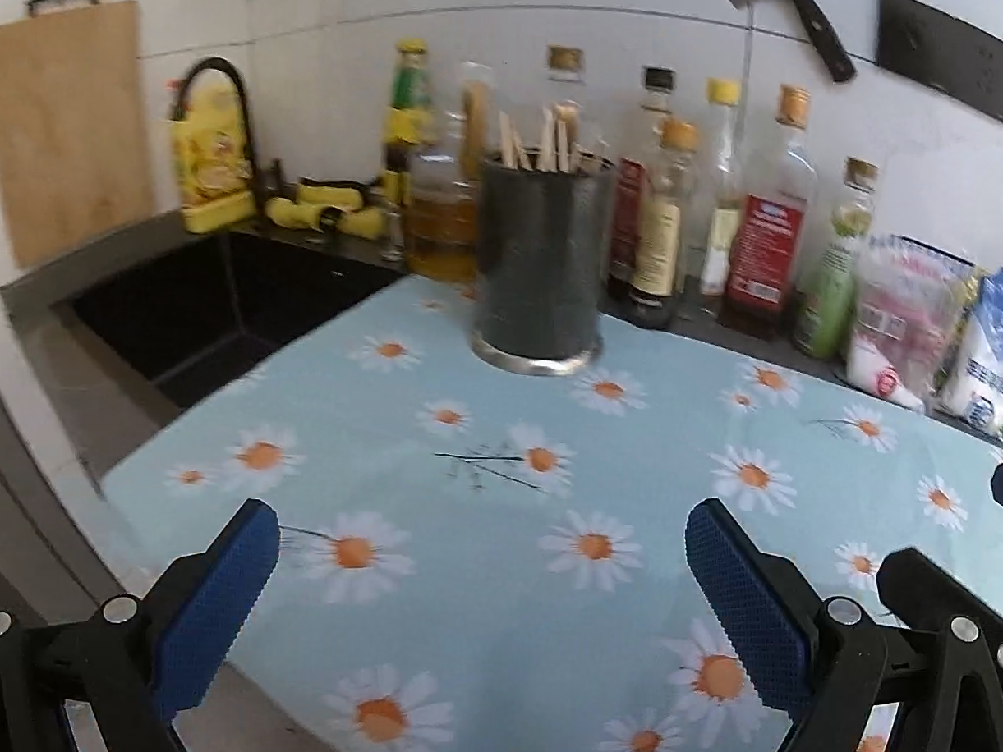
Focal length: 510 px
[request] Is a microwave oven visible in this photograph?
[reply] No, none is visible.
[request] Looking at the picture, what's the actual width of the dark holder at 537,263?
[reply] approximately 96mm
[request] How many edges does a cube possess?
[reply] A cube possesses twelve edges.
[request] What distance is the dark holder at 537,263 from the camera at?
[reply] approximately 365mm
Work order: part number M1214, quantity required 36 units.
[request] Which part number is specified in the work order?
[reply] Part number M1214.
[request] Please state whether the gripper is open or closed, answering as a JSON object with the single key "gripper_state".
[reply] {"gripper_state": "open"}
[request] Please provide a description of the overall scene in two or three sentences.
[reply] The scene shows a kitchen counter with a light blue covering patterned with white daisies, beside a dark sink. A dark cylindrical container holding light-coloured sticks stands near the back, with a row of bottles and some plastic packages along the tiled wall. Two blue-padded gripper fingers are visible in the foreground.
